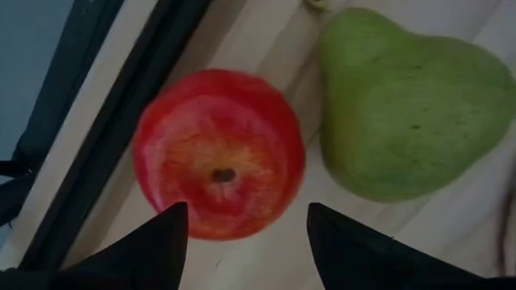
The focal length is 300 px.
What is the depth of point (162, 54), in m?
0.16
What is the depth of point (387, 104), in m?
0.11
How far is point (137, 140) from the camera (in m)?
0.12
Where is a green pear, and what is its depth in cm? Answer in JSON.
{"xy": [407, 104], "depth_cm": 10.5}
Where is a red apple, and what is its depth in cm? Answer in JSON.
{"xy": [217, 152], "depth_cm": 10.9}
